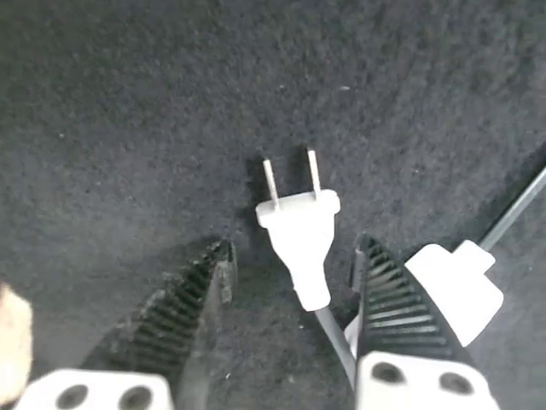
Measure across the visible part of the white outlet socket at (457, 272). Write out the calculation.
Actual size ≈ 3.1 cm
Edge pixels: (437, 244), (491, 319)
Apparent size = √((491 − 437)² + (319 − 244)²) = 92 px
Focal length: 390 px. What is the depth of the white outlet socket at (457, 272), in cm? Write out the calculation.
Distance = focal length × actual size / apparent size = 390 × 3.1 / 92 = 13.1 cm
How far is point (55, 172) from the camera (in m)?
0.109
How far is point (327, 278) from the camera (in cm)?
14.2
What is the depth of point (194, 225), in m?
0.123
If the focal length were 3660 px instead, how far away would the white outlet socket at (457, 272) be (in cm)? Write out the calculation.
Distance = focal length × actual size / apparent size = 3660 × 3.1 / 92 = 123.3 cm
